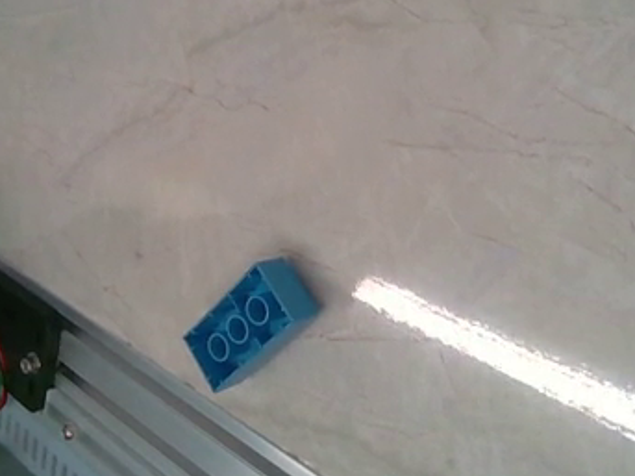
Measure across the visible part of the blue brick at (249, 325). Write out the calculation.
True size ≈ 3.4 cm
Opposite edges: (223, 299), (276, 351)
Apparent size = √((276 − 223)² + (351 − 299)²) = 74 px
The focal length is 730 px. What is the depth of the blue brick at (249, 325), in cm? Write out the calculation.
Depth = focal length × true size / apparent size = 730 × 3.4 / 74 = 33.5 cm
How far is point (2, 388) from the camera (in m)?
0.484
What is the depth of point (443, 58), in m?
0.283
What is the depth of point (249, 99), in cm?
34.7
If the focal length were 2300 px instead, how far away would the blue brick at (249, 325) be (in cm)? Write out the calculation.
Depth = focal length × true size / apparent size = 2300 × 3.4 / 74 = 105.7 cm
